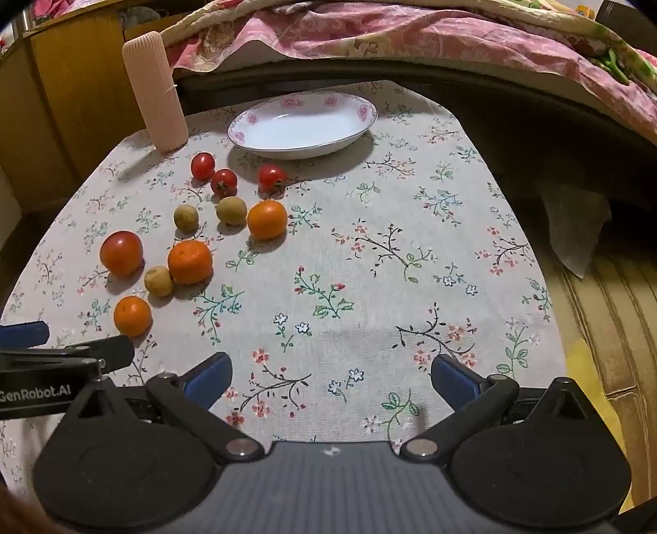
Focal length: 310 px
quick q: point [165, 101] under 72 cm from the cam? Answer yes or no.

yes

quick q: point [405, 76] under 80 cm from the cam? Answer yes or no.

yes

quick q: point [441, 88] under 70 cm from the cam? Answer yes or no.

yes

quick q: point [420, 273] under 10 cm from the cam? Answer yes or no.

no

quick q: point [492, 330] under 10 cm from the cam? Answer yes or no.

no

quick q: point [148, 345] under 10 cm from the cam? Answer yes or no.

no

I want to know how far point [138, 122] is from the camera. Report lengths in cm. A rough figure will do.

73 cm

